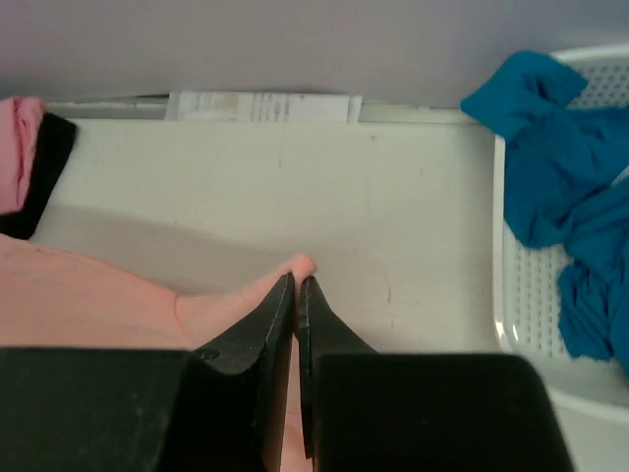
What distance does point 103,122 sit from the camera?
64.5 centimetres

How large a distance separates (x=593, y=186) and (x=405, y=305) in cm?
23.6

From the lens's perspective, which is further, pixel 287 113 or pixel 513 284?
pixel 287 113

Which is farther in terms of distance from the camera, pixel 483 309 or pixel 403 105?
pixel 403 105

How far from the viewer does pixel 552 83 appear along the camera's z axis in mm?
397

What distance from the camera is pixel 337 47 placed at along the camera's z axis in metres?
0.471

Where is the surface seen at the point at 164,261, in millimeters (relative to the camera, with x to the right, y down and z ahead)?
(-214, 27, 548)

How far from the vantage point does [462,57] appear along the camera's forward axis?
17.71 inches

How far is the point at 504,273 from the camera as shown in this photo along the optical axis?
430 mm

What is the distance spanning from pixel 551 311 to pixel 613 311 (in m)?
0.056

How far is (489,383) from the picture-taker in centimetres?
3.4

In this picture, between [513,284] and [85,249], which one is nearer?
[513,284]

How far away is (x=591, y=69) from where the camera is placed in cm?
40.1

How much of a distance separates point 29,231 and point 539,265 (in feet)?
2.411

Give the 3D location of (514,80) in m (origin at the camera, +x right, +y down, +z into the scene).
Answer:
(0.206, -0.167, 0.394)

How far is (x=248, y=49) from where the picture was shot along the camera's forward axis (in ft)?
1.643

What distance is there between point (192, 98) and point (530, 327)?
580 mm
